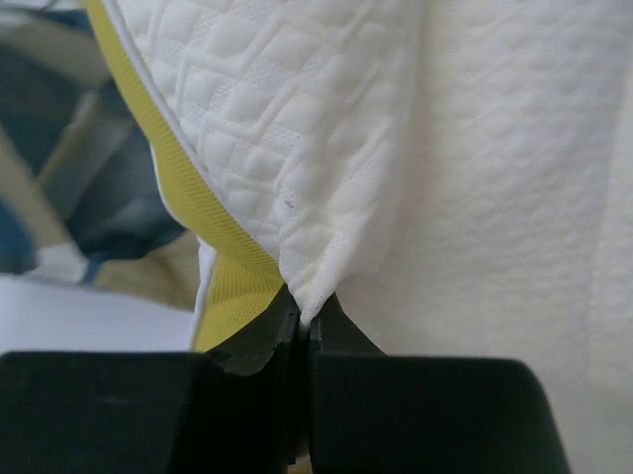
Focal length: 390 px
Prompt: Which has more distance from the camera: the surface at (198, 397) or the surface at (20, 257)?
Response: the surface at (20, 257)

Prompt: The surface at (316, 67) — depth in inches? Round it.
Response: approx. 4 inches

Prompt: What is the depth value of the surface at (189, 320) in inches? Round it.
Response: approx. 17 inches

Prompt: Tell me the distance from the viewpoint to the surface at (69, 164). [inches] Round it.
Response: approx. 19 inches

Prompt: Does the surface at (288, 57) appear closer to the camera than the surface at (78, 291) in this picture? (Y/N)
Response: Y

Prompt: Between the surface at (69, 164) and the surface at (78, 291), how far is it in inches? Round it.
Response: approx. 6 inches

